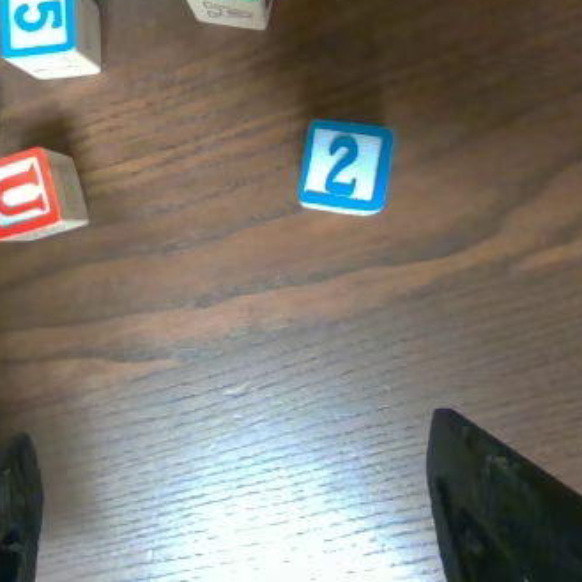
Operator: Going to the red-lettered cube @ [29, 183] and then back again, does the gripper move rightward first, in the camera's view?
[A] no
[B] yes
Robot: [A] no
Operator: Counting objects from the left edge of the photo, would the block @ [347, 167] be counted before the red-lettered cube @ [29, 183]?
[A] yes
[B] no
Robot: [B] no
